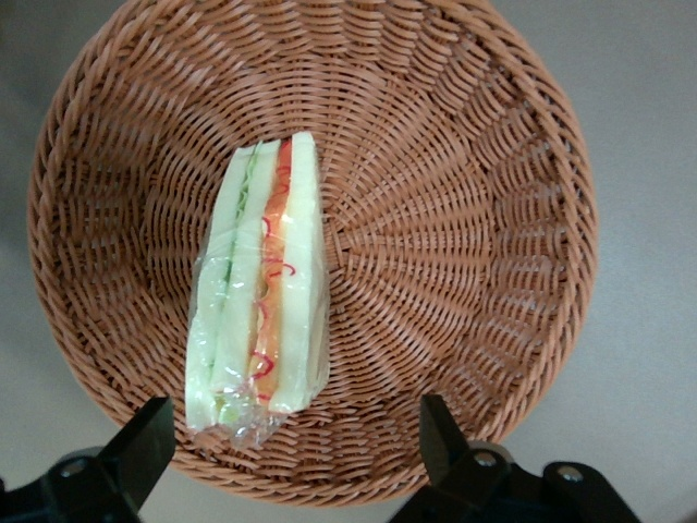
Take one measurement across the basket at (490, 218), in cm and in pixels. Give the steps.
Physical size: about 28.9 cm
Edges: (31, 253), (596, 253)
Size in pixels = 596 - 31 = 565 px
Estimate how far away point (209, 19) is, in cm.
20.6
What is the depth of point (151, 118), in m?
0.233
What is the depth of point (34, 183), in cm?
21.3
